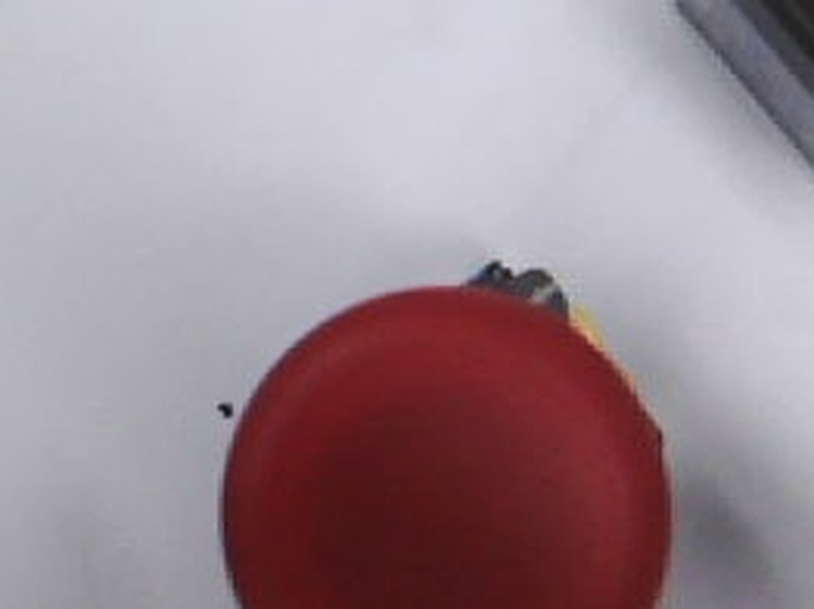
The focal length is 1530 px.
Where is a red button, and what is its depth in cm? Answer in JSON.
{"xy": [442, 470], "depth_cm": 13.0}
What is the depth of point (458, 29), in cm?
20.6
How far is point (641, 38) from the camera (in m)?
0.204
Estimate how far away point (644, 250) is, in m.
0.203
